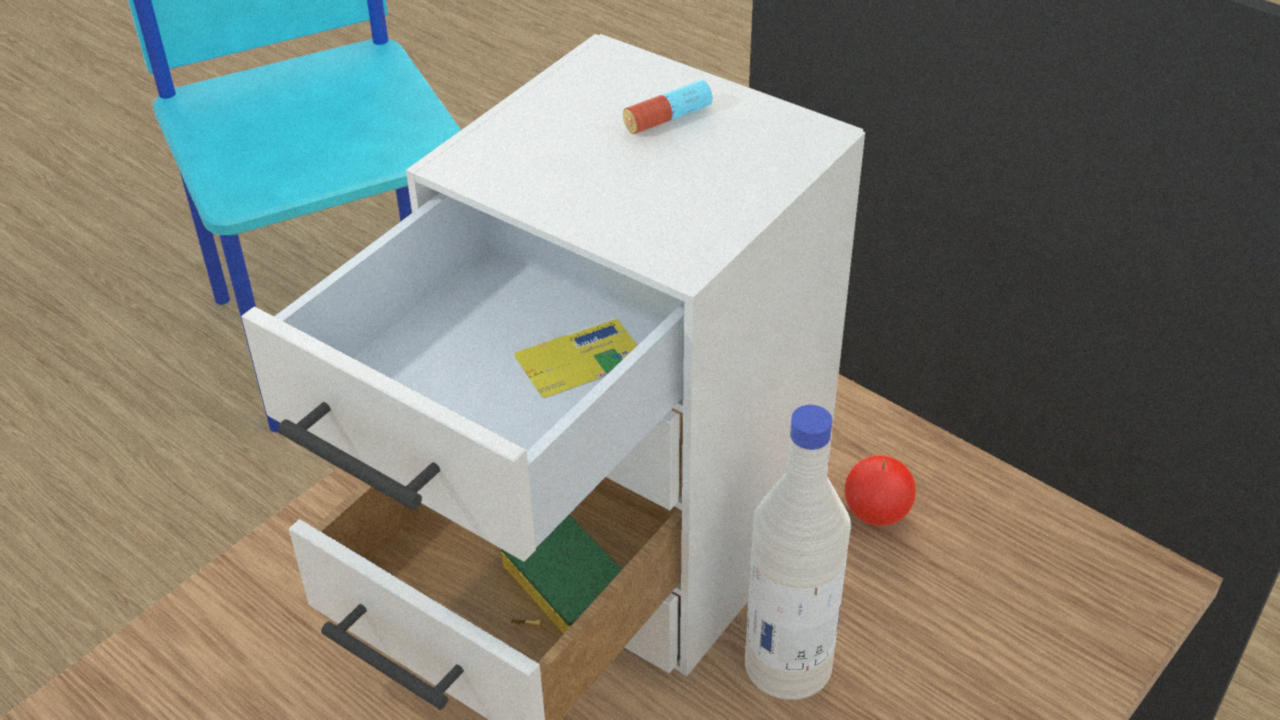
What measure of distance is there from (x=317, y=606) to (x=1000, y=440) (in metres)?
0.946

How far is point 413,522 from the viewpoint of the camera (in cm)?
125.6

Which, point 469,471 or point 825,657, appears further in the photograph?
point 825,657

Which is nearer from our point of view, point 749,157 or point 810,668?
point 749,157

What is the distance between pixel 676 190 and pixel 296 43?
2.653 meters

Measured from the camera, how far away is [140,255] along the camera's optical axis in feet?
9.596

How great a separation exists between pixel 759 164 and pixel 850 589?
0.445 meters

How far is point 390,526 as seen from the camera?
1.232 m

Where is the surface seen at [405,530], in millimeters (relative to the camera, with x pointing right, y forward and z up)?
(-199, 1250, -144)

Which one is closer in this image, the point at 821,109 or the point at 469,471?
the point at 469,471

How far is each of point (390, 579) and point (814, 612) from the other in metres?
0.337

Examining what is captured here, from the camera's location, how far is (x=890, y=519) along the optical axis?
1369 mm

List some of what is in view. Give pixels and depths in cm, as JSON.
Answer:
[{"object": "card", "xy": [576, 357], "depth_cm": 109.3}, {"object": "battery", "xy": [667, 106], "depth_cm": 112.2}]

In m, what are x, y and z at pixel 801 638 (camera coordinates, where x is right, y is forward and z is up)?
(0.131, 1.199, -0.226)

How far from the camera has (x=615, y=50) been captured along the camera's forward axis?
1.214m

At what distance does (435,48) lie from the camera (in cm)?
348.4

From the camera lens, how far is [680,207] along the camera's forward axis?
3.469ft

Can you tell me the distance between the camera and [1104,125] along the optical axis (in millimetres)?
1473
